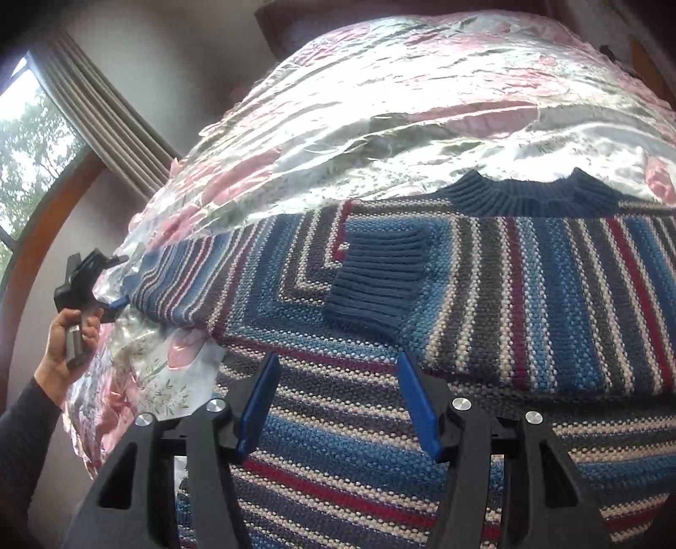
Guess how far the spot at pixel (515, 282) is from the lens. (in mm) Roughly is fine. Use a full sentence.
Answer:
The camera sees the spot at pixel (515, 282) at a depth of 156 mm.
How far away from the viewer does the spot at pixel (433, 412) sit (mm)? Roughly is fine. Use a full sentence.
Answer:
The range from the camera to the spot at pixel (433, 412) is 74 mm.
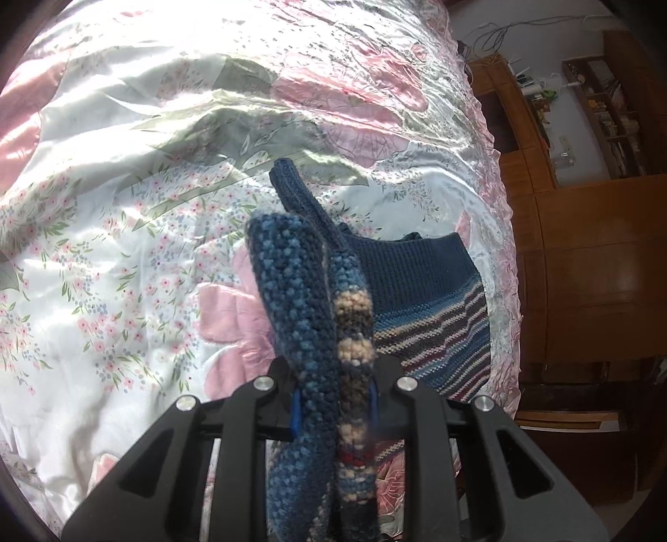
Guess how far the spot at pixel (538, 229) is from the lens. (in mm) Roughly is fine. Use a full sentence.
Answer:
The camera sees the spot at pixel (538, 229) at a depth of 1285 mm.
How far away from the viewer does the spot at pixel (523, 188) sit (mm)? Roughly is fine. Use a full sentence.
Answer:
The range from the camera to the spot at pixel (523, 188) is 1332 mm.
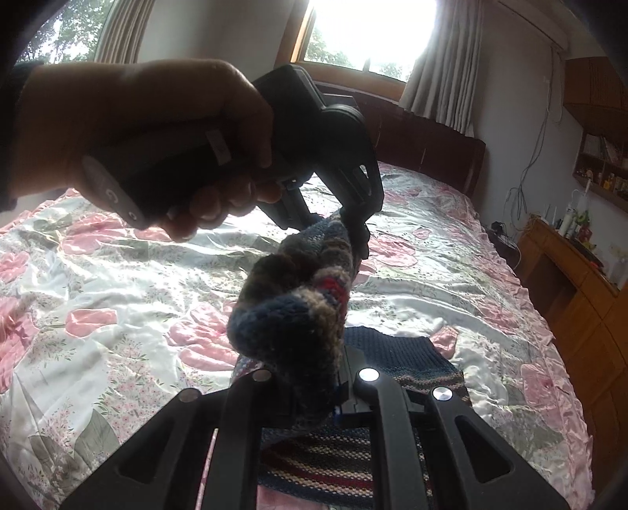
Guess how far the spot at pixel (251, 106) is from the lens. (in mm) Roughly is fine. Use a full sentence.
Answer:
The camera sees the spot at pixel (251, 106) at a depth of 105 mm.
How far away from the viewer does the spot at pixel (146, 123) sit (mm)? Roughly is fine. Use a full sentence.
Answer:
The range from the camera to the spot at pixel (146, 123) is 71 mm.
